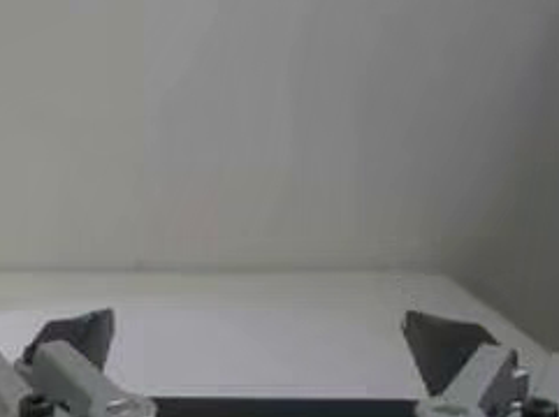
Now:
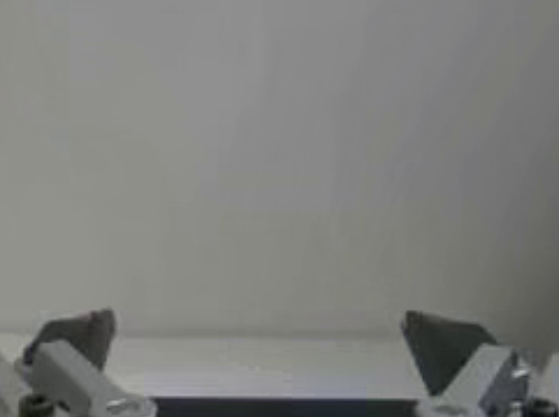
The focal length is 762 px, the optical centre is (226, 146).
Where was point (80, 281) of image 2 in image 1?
[36, 220]
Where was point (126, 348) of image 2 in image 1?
[80, 281]
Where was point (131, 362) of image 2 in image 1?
[81, 293]
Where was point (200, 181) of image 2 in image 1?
[149, 122]
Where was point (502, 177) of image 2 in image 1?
[443, 112]
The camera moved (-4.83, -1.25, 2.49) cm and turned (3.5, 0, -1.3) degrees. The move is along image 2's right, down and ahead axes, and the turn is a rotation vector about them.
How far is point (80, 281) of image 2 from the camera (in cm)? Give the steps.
Same point in image 1: (36, 220)
Lens distortion: small
With the camera's turn undone = (36, 220) rotated by (-3.5, 0, 1.3) degrees = (32, 263)
Shift in x = 32 − 80 = -48 px
Pixels from centre = 32 − 226 = -194 px
Depth = (focal length × move right − pixels from centre × move ahead) / shift = (762 × (-4.83) − (-194) × 2.49) / (-48) = (-3680.46 − (-483.06)) / (-48) = -3197.4 / (-48) = 66.6 cm
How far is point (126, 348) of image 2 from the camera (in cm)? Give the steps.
Same point in image 1: (80, 281)
Lens distortion: small
With the camera's turn undone = (80, 281) rotated by (-3.5, 0, 1.3) degrees = (75, 326)
Shift in x = 75 − 126 = -51 px
Pixels from centre = 75 − 226 = -151 px
Depth = (focal length × move right − pixels from centre × move ahead) / shift = (762 × (-4.83) − (-151) × 2.49) / (-51) = (-3680.46 − (-375.99)) / (-51) = -3304.47 / (-51) = 64.8 cm
